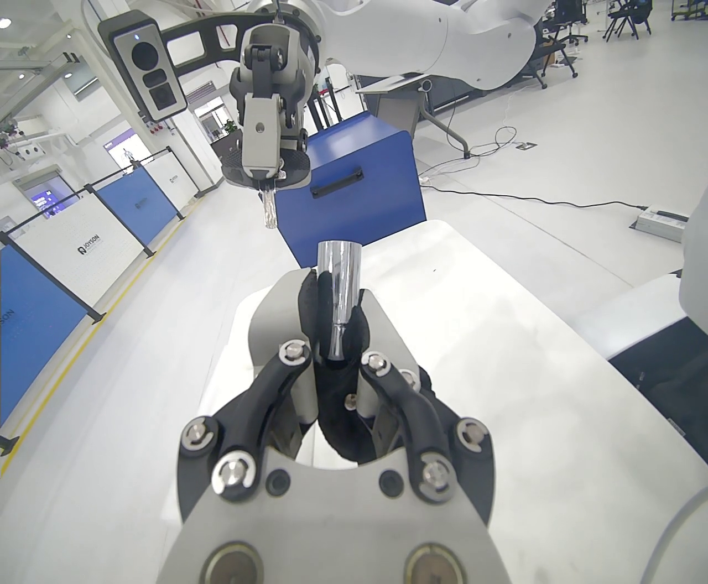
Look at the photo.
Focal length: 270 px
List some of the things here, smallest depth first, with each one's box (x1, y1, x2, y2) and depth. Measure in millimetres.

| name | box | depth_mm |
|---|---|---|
| blue cabinet | [275, 112, 426, 267] | 685 |
| black office chair | [519, 21, 578, 89] | 2716 |
| white barrier panel | [16, 195, 143, 306] | 2923 |
| blue barrier panel | [98, 168, 176, 246] | 3932 |
| white barrier panel | [144, 153, 197, 210] | 4868 |

